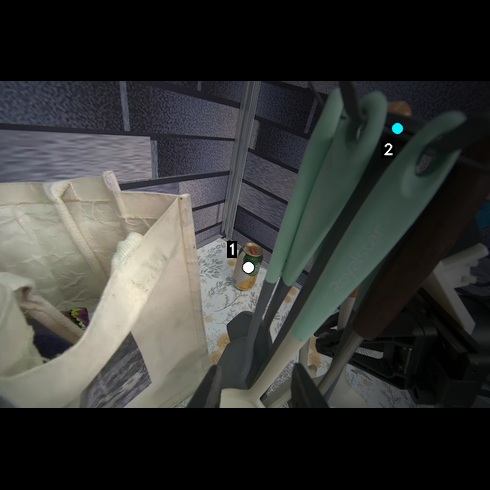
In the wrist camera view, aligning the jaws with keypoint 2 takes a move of 5.9 cm right and 9.6 cm up.
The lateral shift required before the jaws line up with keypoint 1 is 1.2 cm left.
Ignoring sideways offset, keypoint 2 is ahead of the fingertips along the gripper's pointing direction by 3.5 cm.
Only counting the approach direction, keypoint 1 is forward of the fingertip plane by 38.5 cm.
